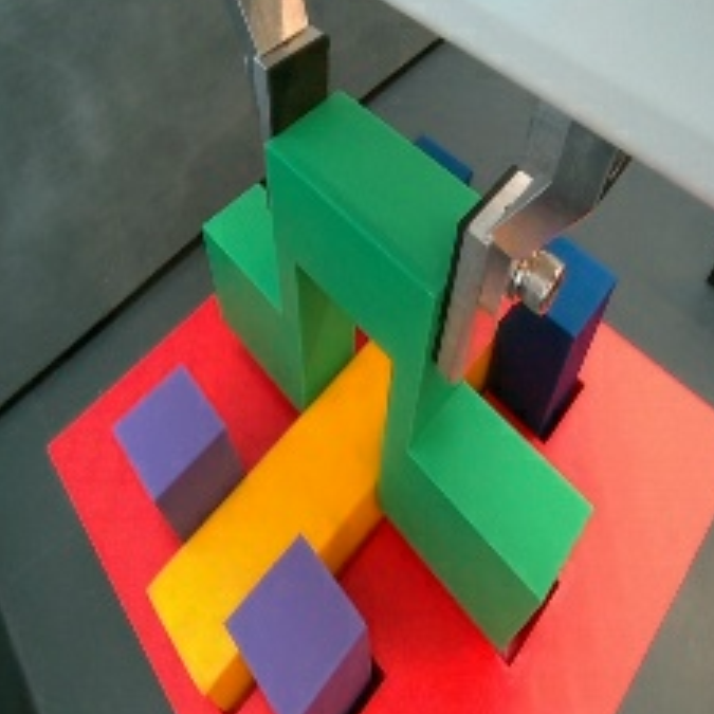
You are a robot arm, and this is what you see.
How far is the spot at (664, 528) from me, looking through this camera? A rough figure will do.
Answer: Around 20 centimetres.
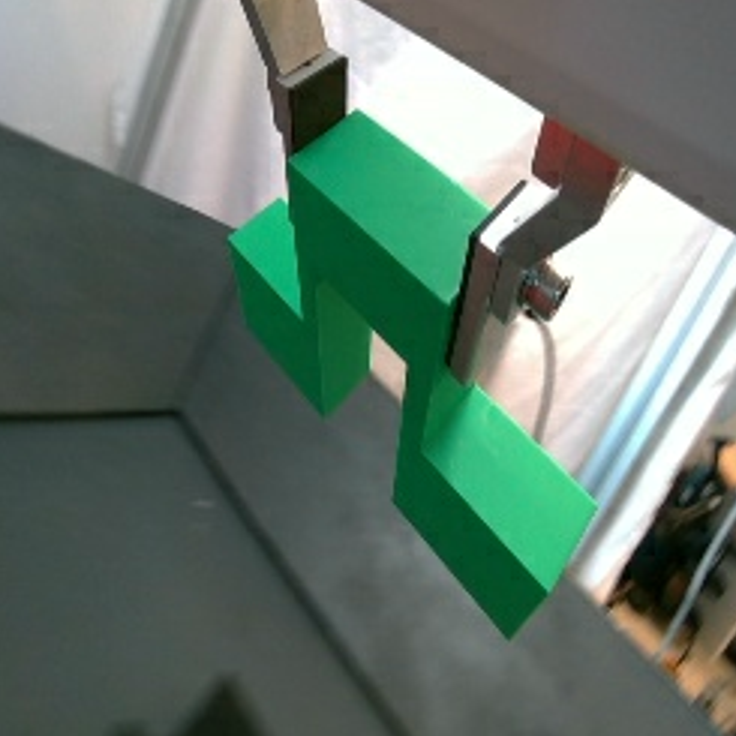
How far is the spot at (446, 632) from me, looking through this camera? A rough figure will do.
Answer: Around 45 centimetres.
